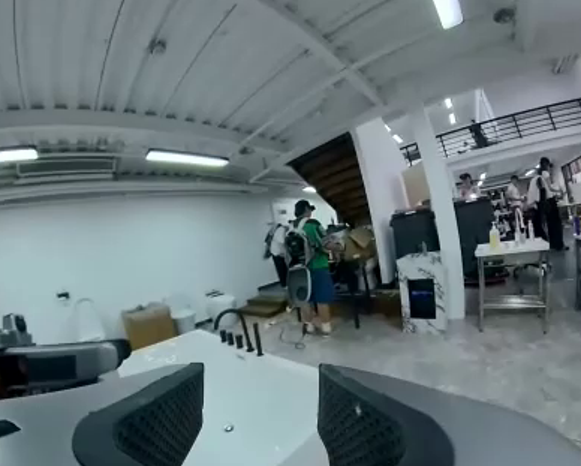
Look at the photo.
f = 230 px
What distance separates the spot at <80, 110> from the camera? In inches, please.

61.3 inches

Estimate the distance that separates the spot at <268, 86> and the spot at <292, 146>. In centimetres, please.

144.2 centimetres

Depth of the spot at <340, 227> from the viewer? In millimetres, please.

4503 millimetres

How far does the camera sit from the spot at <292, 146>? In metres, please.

3.716 metres

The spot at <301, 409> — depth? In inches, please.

27.8 inches

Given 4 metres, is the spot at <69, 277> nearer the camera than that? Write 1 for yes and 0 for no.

1

